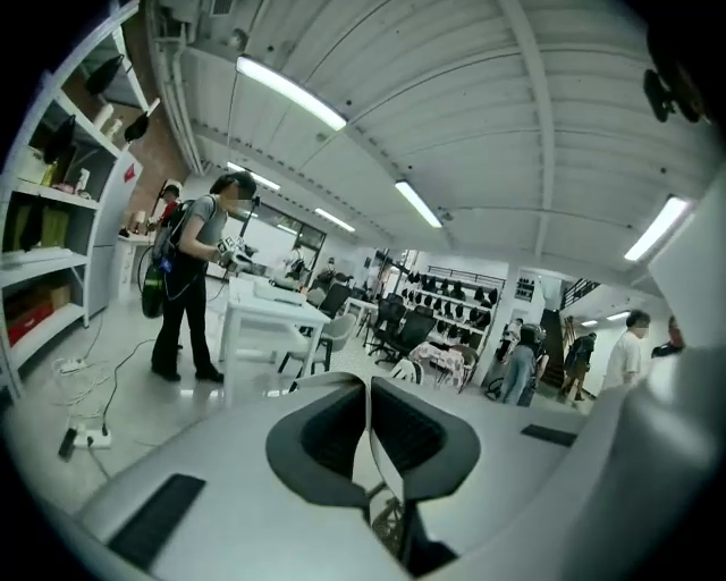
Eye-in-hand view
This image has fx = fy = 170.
1. Of the spot at (x=260, y=354) and the spot at (x=229, y=362), which has the smaller depth?
Options: the spot at (x=260, y=354) | the spot at (x=229, y=362)
the spot at (x=229, y=362)
2. Checking: how far is the spot at (x=398, y=186) from my camera right now?
Options: 7 feet | 23 feet | 13 feet
7 feet
3. Going by depth from the camera, is the spot at (x=254, y=167) the nearer one relative to the spot at (x=385, y=154)?
Options: Yes | No
No
4. Need the closer of the spot at (x=287, y=338) and the spot at (x=415, y=378) to the camera.
Options: the spot at (x=415, y=378) | the spot at (x=287, y=338)
the spot at (x=287, y=338)
5. How far is the spot at (x=260, y=354) to the spot at (x=254, y=167)?
Options: 12 feet | 22 feet
12 feet
